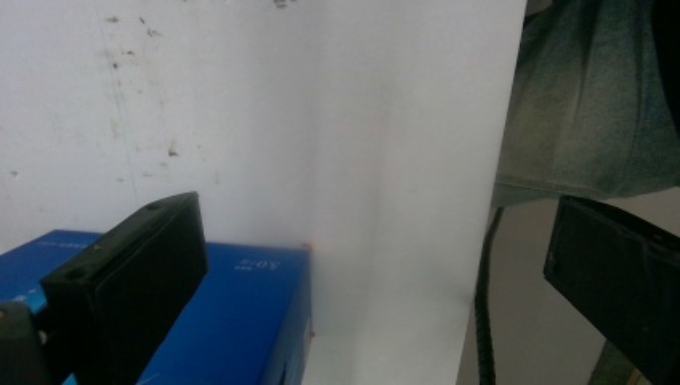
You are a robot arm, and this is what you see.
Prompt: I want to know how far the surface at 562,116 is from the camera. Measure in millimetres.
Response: 350 mm

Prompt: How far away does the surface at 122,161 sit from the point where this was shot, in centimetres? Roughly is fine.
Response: 29 cm

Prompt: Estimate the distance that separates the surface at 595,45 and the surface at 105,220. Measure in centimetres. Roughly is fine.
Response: 49 cm

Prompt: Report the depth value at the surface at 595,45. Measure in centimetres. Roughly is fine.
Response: 34 cm

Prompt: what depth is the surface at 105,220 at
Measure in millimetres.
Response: 315 mm

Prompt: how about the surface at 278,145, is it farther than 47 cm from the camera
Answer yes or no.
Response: No

